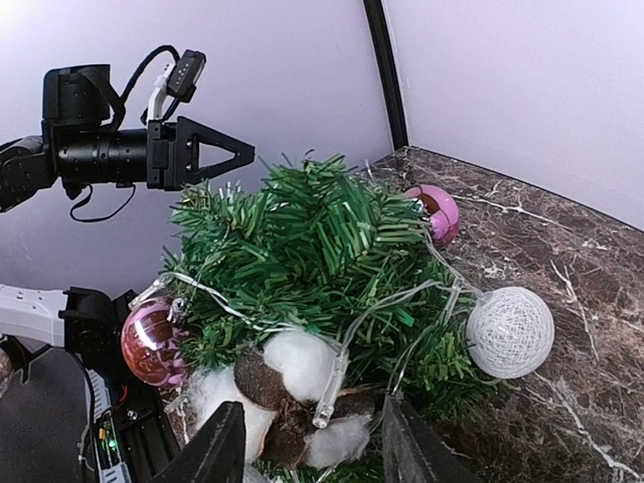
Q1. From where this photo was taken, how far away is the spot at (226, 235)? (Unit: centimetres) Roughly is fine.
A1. Approx. 13 cm.

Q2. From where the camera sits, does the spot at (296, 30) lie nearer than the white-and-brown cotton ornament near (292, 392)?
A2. No.

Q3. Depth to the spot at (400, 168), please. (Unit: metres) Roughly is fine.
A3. Approx. 0.72 m.

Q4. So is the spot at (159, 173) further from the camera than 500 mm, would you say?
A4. No.

